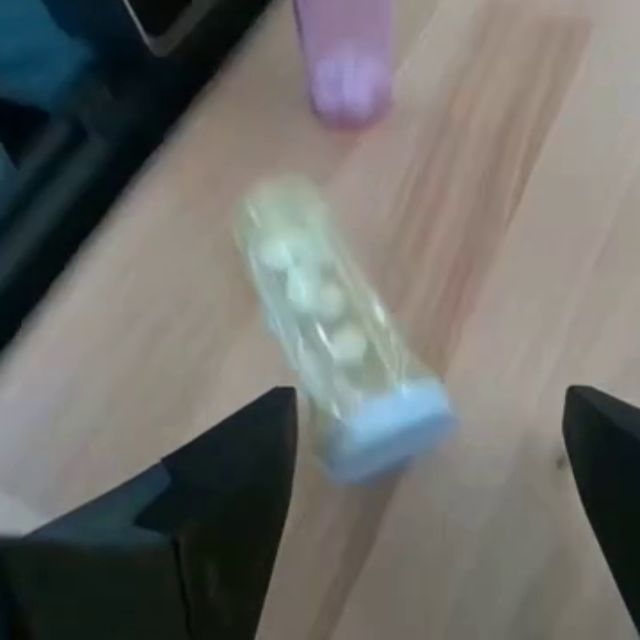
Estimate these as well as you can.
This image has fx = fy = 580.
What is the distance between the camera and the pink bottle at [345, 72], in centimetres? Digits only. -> 14.1
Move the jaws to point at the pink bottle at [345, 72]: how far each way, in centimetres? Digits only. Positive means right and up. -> (-2.1, +6.3)
